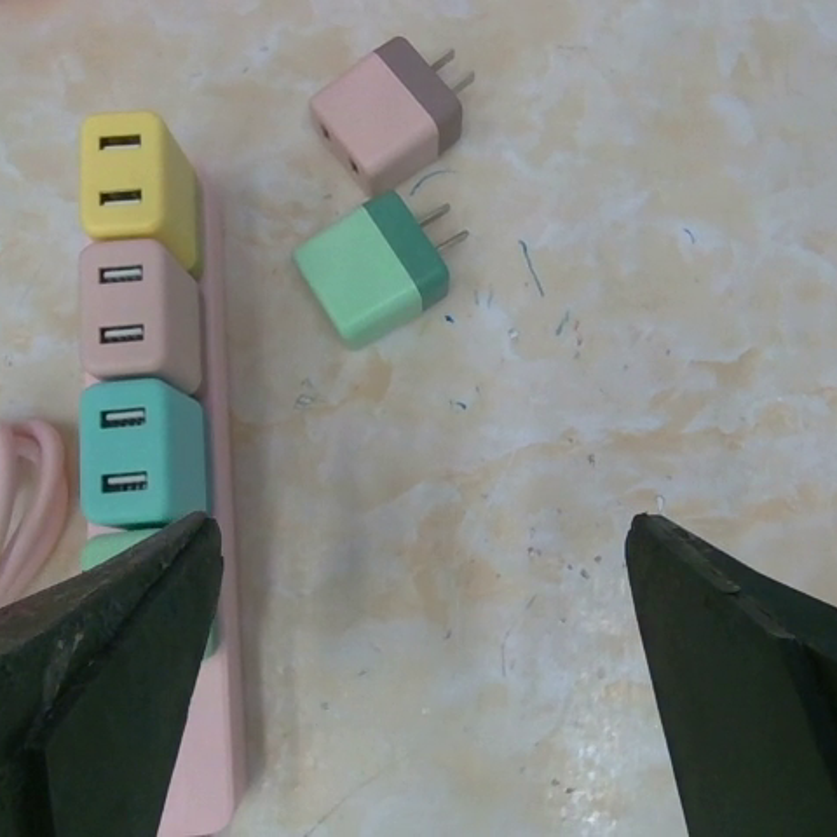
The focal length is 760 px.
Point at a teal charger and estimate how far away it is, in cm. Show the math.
Location: (142, 426)
Edge pixels: (81, 455), (206, 451)
Size in the image = √((206 − 81)² + (455 − 451)²) = 125 px
Physical size ≈ 3.6 cm
Depth = focal length × physical size ÷ size in the image = 760 × 3.6 ÷ 125 = 21.9 cm
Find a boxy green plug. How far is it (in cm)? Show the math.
Location: (374, 269)
Edge pixels: (356, 211), (421, 310)
Size in the image = √((421 − 356)² + (310 − 211)²) = 118 px
Physical size ≈ 4.3 cm
Depth = focal length × physical size ÷ size in the image = 760 × 4.3 ÷ 118 = 27.7 cm
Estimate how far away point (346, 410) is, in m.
0.29
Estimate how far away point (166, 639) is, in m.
0.12
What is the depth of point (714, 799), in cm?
10.5
